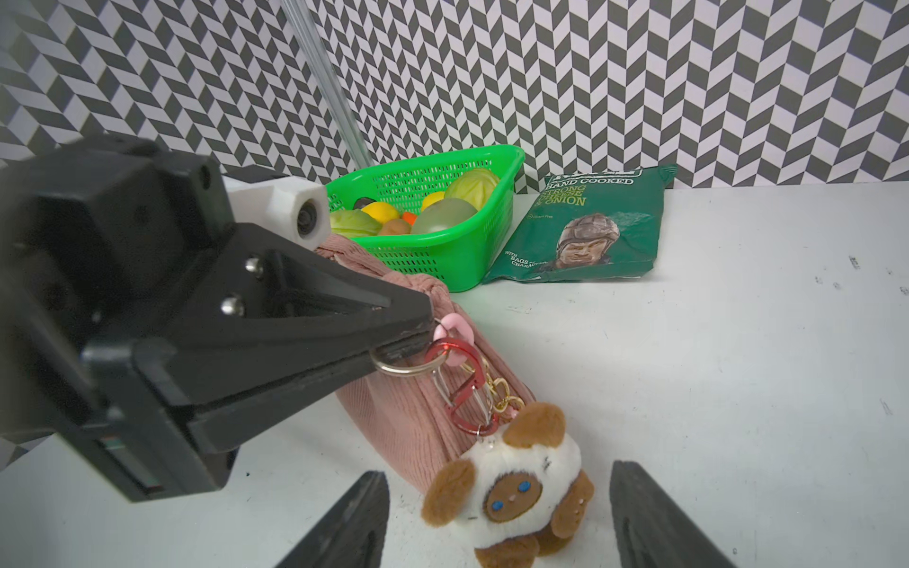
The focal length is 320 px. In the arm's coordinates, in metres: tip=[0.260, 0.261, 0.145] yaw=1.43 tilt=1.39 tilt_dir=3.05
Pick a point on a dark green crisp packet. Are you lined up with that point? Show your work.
Dark green crisp packet: at (588, 229)
Where the gripper would land, going straight down: below the picture
Gap right in the picture ≈ 0.105 m
Gap up in the picture ≈ 0.290 m
Picture right, in the arm's axes = (cos(yaw), sin(yaw)) = (cos(1.43), sin(1.43)) = (0.140, 0.990)
Picture up, in the arm's axes = (-sin(yaw), cos(yaw)) = (-0.990, 0.140)
Move = gap right * picture right + gap up * picture up = 0.105 * (0.140, 0.990) + 0.290 * (-0.990, 0.140) = (-0.272, 0.145) m
Goal = tip + move = (0.260, 0.261) + (-0.272, 0.145) = (-0.012, 0.406) m
Distance to move = sqrt((-0.272)^2 + 0.145^2) = 0.308 m
Lined up (within 0.02 m)? 0.308 >= 0.02, so no
